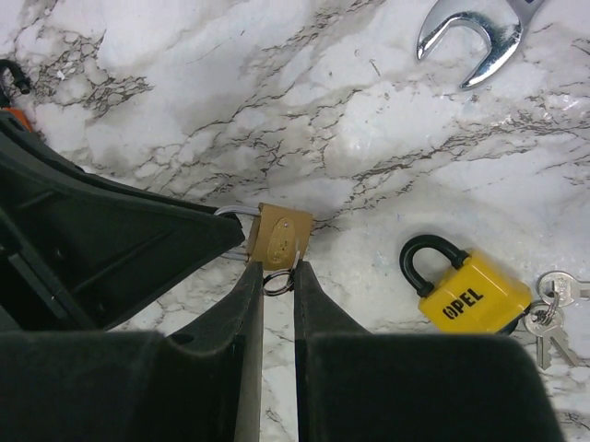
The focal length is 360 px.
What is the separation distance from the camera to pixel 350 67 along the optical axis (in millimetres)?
211

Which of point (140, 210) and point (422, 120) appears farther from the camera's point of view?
point (422, 120)

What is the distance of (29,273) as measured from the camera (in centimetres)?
13.8

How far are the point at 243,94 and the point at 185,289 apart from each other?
0.155 metres

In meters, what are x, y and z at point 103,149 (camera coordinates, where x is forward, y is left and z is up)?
(0.287, 0.155, 0.059)

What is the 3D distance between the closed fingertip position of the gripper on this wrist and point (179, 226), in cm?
5.8

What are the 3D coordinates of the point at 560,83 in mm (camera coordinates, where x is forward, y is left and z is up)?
(178, -131, 70)

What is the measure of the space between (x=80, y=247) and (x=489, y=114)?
211 millimetres

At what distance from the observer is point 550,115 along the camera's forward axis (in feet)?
0.597

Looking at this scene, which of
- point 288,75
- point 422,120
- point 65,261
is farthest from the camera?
point 288,75

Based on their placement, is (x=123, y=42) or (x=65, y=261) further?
(x=123, y=42)

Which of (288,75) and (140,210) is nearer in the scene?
(140,210)

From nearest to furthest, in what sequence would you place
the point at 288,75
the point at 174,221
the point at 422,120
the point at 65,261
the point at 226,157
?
1. the point at 65,261
2. the point at 174,221
3. the point at 422,120
4. the point at 288,75
5. the point at 226,157

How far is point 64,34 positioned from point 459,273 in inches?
13.03

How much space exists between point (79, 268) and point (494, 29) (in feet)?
0.749

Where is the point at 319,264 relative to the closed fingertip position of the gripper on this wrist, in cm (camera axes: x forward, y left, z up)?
(9.2, -2.1, -0.8)

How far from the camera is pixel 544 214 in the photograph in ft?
0.627

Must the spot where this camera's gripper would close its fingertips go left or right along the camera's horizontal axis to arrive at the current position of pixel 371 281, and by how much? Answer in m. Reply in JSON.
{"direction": "right", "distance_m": 0.054}

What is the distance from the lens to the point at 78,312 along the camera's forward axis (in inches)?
5.85

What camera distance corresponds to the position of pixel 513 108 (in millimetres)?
187

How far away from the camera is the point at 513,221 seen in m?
0.197

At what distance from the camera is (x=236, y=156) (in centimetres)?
24.8

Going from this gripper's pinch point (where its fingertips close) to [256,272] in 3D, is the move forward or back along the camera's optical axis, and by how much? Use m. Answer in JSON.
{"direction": "back", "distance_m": 0.019}

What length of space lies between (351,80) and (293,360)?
19.4cm

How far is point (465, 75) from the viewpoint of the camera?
19.2 centimetres

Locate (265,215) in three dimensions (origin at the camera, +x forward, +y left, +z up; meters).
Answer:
(0.192, 0.017, 0.004)

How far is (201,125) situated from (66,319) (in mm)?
154
